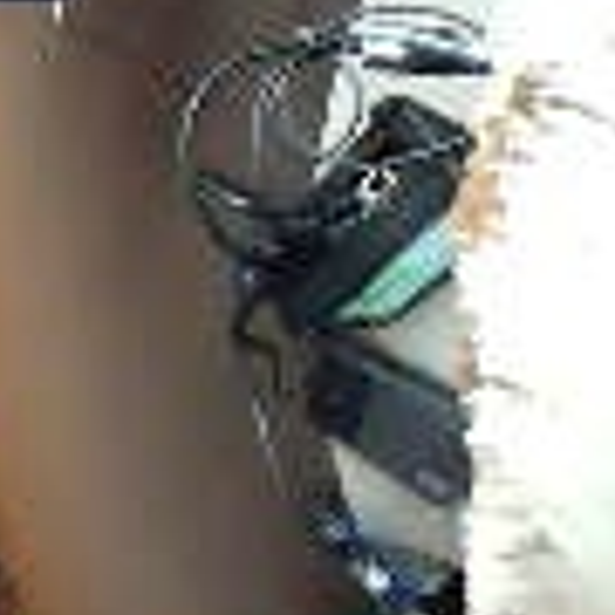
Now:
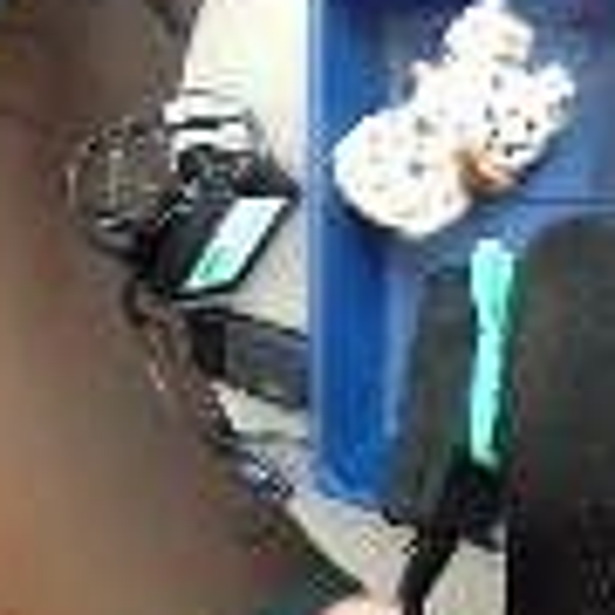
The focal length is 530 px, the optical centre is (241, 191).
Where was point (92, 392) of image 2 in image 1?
[158, 366]
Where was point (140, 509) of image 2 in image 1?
[184, 497]
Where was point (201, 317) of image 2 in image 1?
[352, 371]
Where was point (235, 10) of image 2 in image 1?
out of view
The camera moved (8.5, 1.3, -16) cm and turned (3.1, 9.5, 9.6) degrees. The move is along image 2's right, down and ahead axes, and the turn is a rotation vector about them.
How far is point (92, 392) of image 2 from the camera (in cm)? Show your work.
Match in image 1: (158, 366)
Lens distortion: too large to triangulate
Estimated depth ~ 167.7 cm
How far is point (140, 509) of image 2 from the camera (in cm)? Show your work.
Match in image 1: (184, 497)
Lens distortion: too large to triangulate
Estimated depth ~ 153.2 cm
